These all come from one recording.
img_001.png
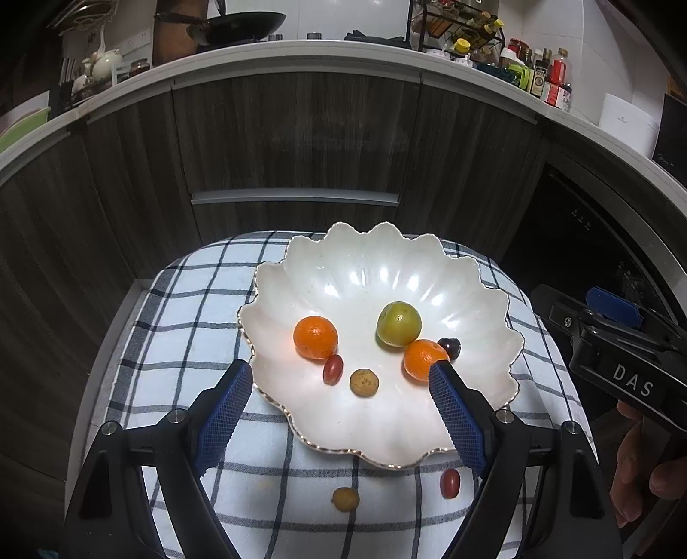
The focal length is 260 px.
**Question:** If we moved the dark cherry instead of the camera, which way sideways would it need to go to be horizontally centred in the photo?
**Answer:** Left

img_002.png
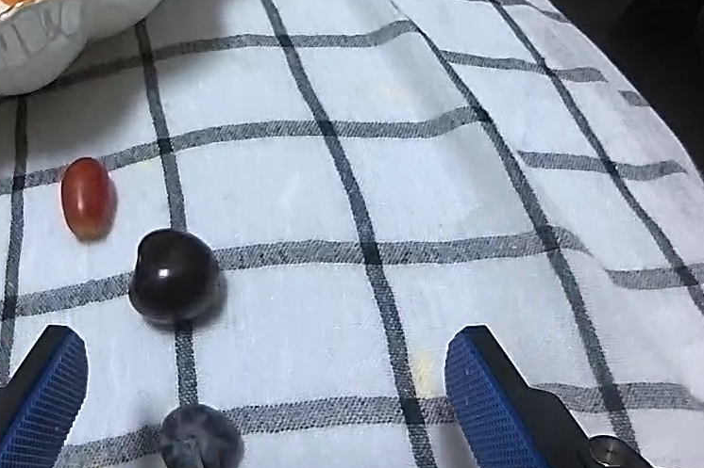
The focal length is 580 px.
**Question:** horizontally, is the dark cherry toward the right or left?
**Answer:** Left

